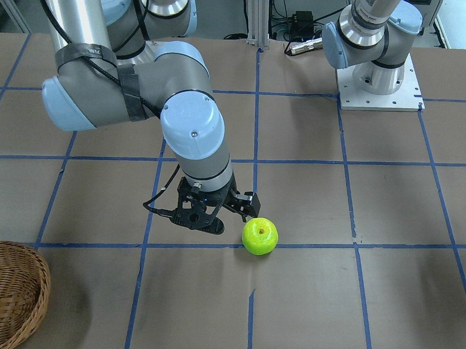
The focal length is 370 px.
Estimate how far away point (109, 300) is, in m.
0.775
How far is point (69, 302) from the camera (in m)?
0.771
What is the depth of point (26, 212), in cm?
86.7
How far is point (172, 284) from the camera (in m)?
0.803
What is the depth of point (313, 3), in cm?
238.6
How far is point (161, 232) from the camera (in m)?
0.861
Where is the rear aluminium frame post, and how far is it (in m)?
(257, 35), 1.160 m
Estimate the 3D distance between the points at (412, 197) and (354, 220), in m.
0.173
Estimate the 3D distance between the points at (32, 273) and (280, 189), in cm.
57.1
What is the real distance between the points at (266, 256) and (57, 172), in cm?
57.4
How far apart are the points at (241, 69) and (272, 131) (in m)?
0.265
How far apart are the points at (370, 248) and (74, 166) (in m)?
0.770
